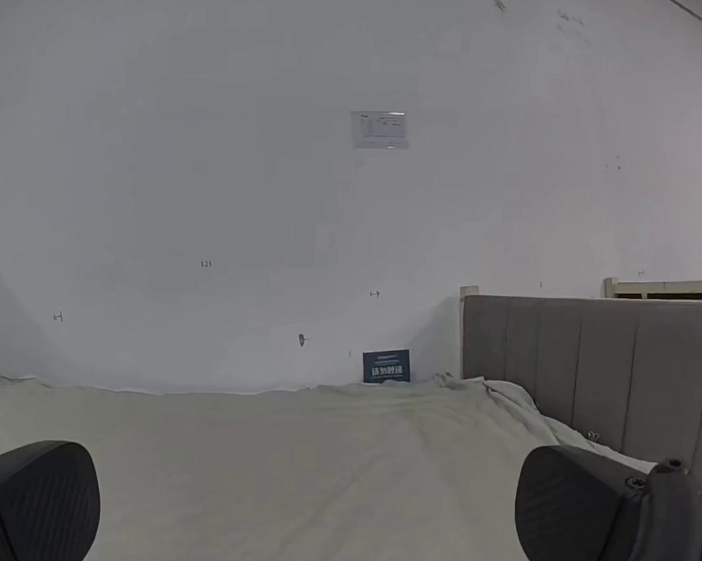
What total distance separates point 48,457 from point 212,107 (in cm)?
149.2

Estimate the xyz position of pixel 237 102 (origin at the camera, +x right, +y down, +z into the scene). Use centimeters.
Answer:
(-43.2, -69.3, 130.2)

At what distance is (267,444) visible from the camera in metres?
0.770

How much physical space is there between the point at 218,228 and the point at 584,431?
1.256 metres

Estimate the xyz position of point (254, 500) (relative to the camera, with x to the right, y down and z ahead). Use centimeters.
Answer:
(-15.3, 37.2, 54.7)

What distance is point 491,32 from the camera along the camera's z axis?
4.954 ft

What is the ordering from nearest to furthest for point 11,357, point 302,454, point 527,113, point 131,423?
point 302,454, point 131,423, point 11,357, point 527,113

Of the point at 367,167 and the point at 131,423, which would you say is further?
the point at 367,167

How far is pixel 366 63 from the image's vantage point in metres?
1.395

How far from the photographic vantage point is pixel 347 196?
1.369m

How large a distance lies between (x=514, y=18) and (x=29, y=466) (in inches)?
88.79

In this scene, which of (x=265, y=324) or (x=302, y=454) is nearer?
(x=302, y=454)

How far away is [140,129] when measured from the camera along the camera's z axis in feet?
4.042

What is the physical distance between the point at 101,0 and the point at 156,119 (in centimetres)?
82.4

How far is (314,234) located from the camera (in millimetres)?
1345

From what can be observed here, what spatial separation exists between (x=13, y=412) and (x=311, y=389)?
942mm

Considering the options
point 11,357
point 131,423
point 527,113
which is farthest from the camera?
point 527,113

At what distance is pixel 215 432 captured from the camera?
81.8cm

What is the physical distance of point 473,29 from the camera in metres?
1.493

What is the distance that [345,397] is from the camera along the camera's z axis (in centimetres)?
109.5

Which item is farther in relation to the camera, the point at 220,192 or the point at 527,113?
the point at 527,113

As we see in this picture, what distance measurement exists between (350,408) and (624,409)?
682 millimetres

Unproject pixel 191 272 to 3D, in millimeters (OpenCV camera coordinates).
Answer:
(-571, -25, 1265)
